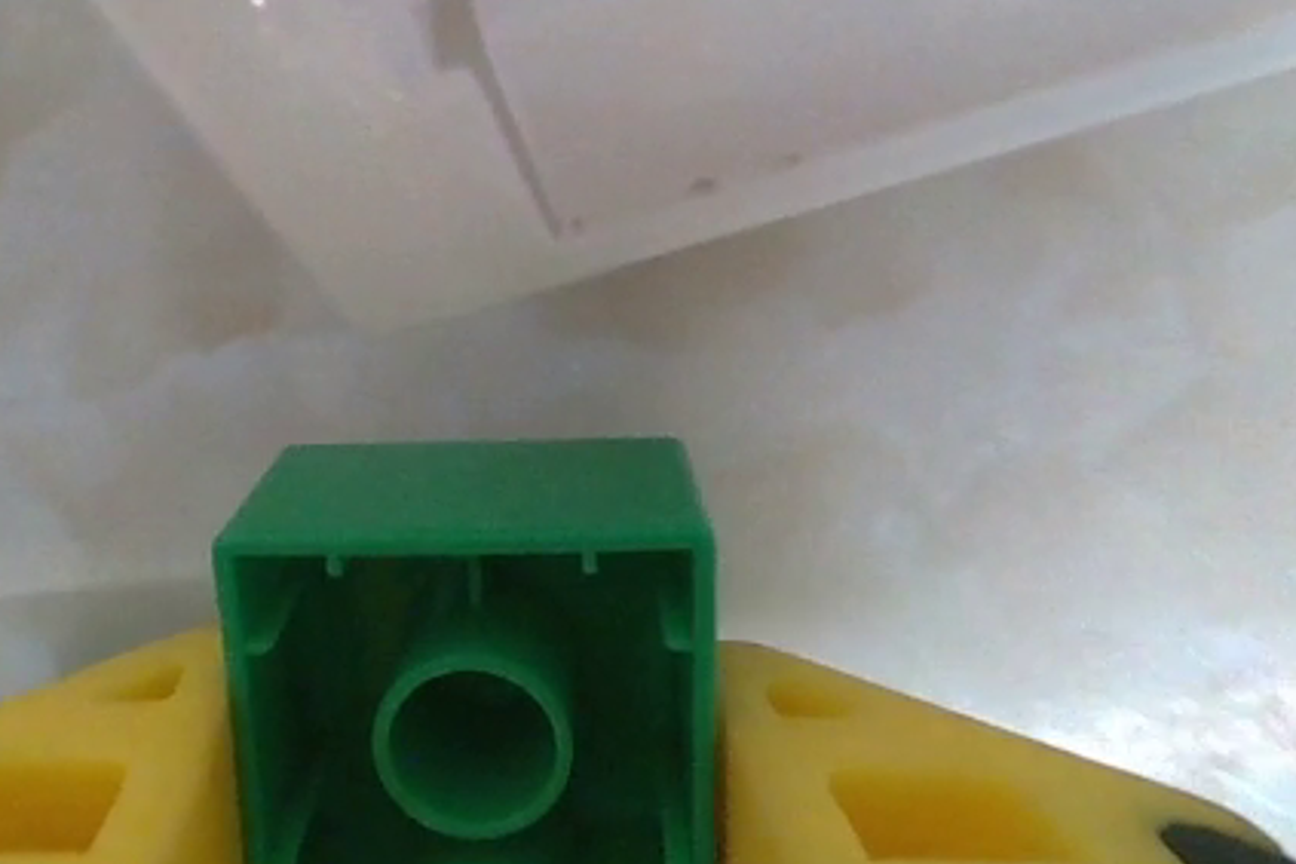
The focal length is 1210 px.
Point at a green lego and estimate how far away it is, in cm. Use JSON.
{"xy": [470, 629], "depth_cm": 7.9}
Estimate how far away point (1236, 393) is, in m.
0.106
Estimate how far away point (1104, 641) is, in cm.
11.0
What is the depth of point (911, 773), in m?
0.071
